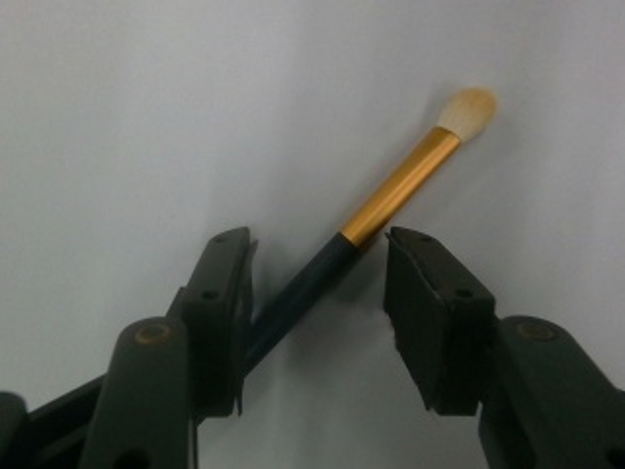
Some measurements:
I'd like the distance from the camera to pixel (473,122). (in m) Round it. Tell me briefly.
It's about 0.10 m away.

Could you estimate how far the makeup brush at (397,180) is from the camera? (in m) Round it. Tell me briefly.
The camera is 0.10 m from the makeup brush at (397,180).

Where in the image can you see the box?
The camera can't see the box from here.

